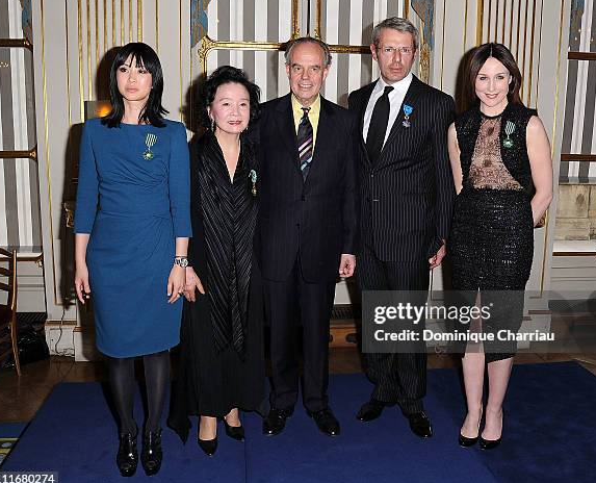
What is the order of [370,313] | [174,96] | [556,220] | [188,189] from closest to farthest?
[188,189], [370,313], [174,96], [556,220]

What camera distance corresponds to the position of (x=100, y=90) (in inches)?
165

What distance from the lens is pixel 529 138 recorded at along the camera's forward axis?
2.62 metres

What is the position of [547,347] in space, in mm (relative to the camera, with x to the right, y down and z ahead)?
(1732, 732, 4564)

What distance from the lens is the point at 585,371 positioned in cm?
384

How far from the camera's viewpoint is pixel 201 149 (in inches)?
104

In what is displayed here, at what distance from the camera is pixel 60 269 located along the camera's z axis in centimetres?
436

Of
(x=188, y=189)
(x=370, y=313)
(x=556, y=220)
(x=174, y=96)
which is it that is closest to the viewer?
(x=188, y=189)

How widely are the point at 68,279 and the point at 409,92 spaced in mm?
2640

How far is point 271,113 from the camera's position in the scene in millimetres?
2838

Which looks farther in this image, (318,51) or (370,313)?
(370,313)

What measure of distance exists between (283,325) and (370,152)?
2.82ft

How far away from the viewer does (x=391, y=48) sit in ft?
9.20

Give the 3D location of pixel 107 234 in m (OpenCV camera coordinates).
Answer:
(-0.71, -0.03, 2.48)

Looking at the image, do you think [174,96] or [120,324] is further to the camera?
[174,96]

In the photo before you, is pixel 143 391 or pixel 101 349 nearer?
pixel 101 349

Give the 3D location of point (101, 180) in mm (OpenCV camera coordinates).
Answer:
(-739, -229, 2486)

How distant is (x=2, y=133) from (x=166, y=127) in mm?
2946

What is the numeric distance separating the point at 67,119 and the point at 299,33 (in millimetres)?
1672

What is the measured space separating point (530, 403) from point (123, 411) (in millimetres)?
2049

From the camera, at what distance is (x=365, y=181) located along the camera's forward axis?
2.95 metres

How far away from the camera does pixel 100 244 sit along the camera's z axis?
8.20 feet

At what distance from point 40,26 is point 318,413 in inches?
114
